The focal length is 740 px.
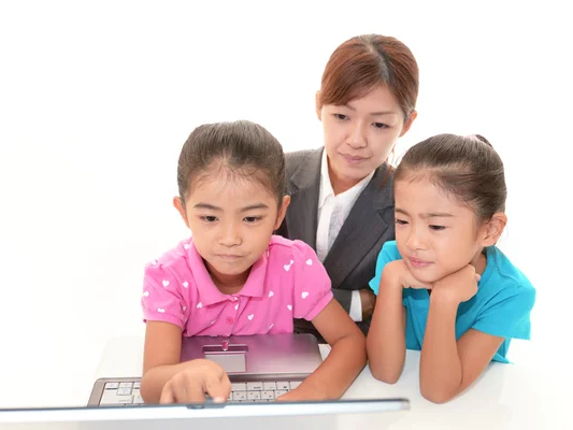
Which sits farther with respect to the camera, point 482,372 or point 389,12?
point 389,12

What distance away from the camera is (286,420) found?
855mm

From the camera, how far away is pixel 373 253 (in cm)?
193

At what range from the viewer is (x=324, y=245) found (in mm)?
2027

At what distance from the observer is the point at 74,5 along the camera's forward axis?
3.24 meters

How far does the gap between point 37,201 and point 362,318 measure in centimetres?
173

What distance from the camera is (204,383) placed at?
1098 mm

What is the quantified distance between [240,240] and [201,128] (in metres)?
0.24

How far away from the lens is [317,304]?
150 cm

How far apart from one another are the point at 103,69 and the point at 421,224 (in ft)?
7.47

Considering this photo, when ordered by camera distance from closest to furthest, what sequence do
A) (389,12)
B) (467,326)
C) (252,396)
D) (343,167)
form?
(252,396), (467,326), (343,167), (389,12)

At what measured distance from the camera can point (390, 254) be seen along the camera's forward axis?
61.2 inches

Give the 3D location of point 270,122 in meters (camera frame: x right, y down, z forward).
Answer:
(-0.07, -0.40, 3.18)

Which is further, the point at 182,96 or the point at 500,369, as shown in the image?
the point at 182,96

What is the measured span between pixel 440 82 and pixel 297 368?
210cm

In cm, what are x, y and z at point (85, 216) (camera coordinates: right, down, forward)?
(-84, 1, 309)

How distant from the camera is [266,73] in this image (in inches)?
125

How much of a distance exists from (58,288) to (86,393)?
5.01 ft

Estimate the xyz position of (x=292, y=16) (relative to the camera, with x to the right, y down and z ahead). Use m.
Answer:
(0.03, -0.85, 3.14)

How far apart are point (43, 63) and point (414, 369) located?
2.49m

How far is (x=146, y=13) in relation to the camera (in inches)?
125

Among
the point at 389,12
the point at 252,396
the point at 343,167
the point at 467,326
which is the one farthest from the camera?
the point at 389,12

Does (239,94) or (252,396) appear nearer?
(252,396)
